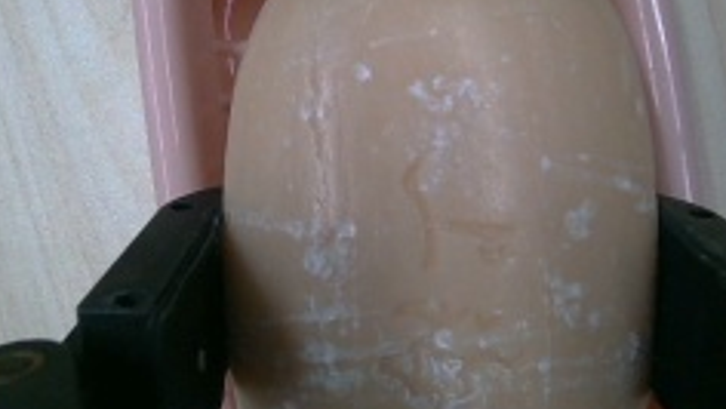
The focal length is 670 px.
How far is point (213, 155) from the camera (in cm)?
11.1
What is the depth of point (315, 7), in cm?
7.9
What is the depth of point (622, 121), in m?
0.079
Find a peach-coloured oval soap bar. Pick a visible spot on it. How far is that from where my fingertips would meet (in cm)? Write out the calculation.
Where the fingertips would meet: pixel (417, 223), depth ≈ 11.2 cm
Peach-coloured oval soap bar: pixel (441, 195), depth ≈ 7.3 cm
Forward = object depth - fingertip depth = 7.3 - 11.2 = -3.9 cm
Right of the fingertips ≈ -0.1 cm
Down from the fingertips ≈ -0.5 cm
Total distance = √(forward² + right² + down²) = √((-3.9)² + (-0.1)² + (-0.5)²) = 3.9 cm
